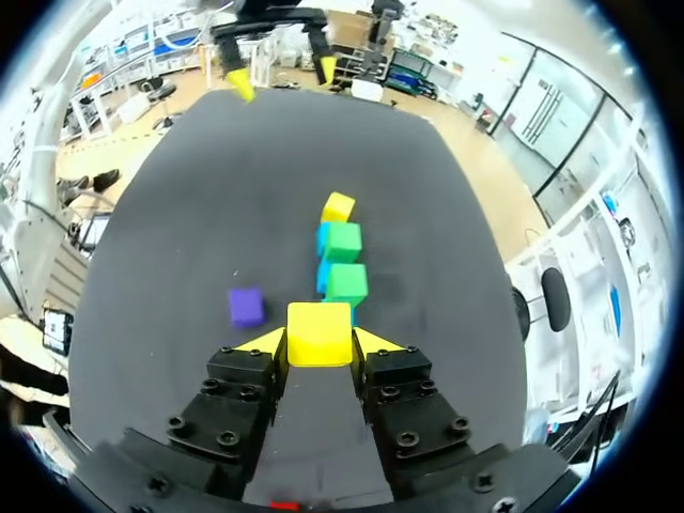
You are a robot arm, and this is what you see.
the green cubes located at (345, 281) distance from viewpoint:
0.190 m
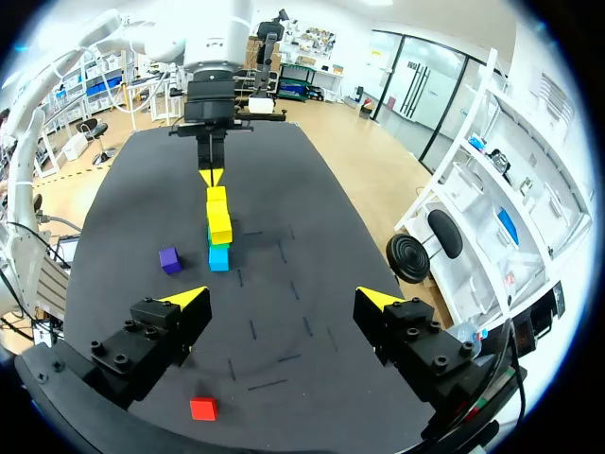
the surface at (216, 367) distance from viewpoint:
0.212 m
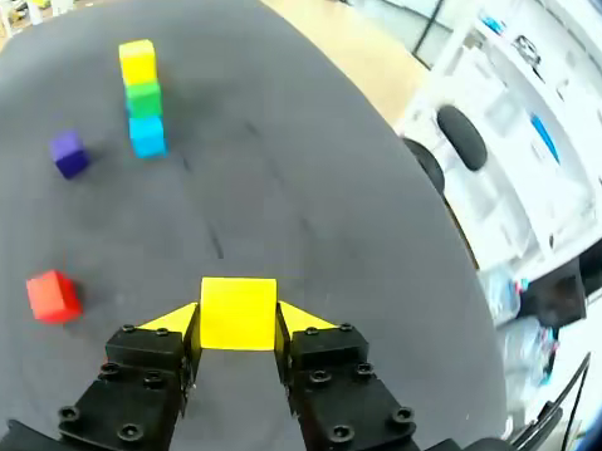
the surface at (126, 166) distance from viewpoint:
0.210 m
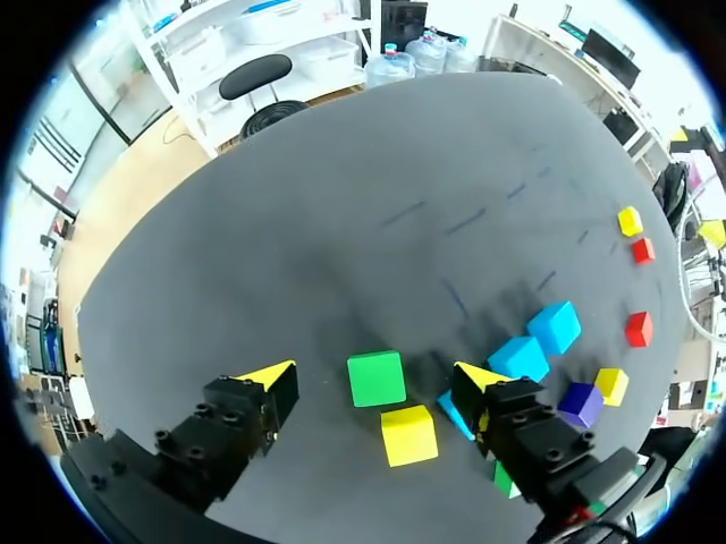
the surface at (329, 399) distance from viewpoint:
0.148 m
